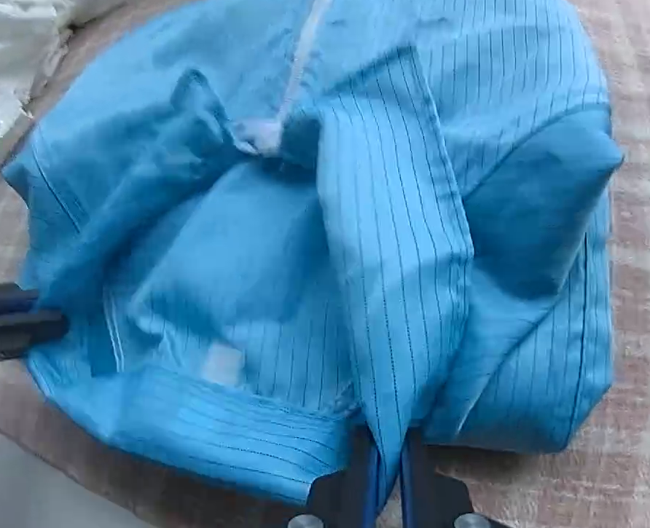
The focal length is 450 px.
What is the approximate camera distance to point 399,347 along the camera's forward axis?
12.3 centimetres

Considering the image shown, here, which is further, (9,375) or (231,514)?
(9,375)

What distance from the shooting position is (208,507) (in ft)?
0.673

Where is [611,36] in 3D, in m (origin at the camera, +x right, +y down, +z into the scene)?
(0.226, -0.201, 0.286)

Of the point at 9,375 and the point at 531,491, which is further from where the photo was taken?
the point at 9,375

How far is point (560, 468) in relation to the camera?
17.2 cm

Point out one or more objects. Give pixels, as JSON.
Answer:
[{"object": "blue garment", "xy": [533, 54]}]

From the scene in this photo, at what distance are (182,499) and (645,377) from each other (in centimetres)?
25.2

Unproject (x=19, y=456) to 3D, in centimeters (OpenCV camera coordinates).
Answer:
(-22.8, 12.6, 24.9)

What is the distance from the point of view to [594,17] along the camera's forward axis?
300mm

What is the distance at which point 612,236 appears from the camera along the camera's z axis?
215 millimetres

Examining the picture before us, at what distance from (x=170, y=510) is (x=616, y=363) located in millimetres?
247

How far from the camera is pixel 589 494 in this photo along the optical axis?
0.163 m

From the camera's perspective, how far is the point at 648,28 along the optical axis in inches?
11.19

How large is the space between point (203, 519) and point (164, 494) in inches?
1.08

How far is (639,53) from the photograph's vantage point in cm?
27.2

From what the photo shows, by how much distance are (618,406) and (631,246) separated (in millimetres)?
92

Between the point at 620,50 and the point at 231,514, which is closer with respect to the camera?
the point at 231,514
